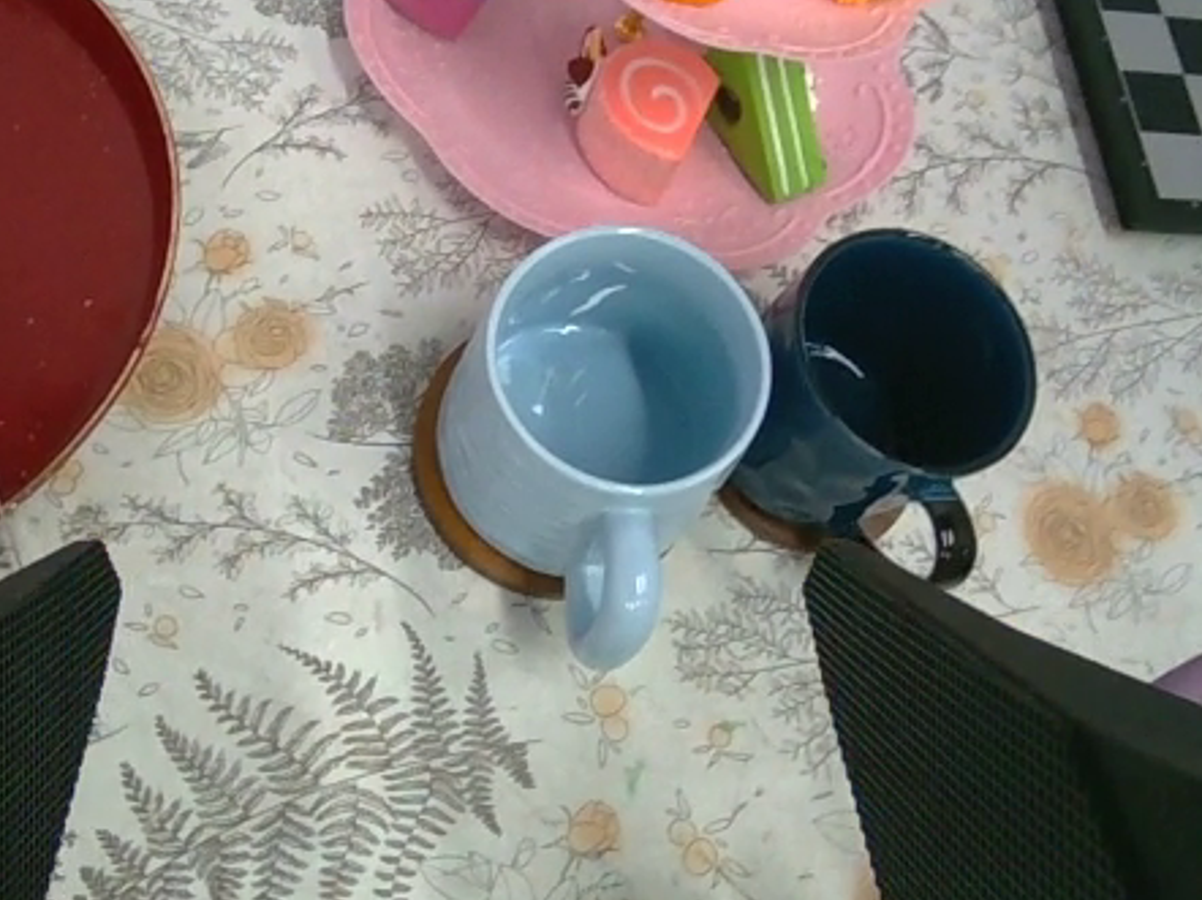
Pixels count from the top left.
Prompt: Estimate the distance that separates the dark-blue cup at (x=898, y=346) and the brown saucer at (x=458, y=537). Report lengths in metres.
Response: 0.182 m

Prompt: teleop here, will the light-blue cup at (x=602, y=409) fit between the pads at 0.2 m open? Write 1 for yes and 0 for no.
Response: 1

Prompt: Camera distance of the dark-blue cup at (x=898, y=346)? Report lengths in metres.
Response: 0.444 m

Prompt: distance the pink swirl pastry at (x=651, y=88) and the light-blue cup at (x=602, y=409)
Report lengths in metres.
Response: 0.136 m

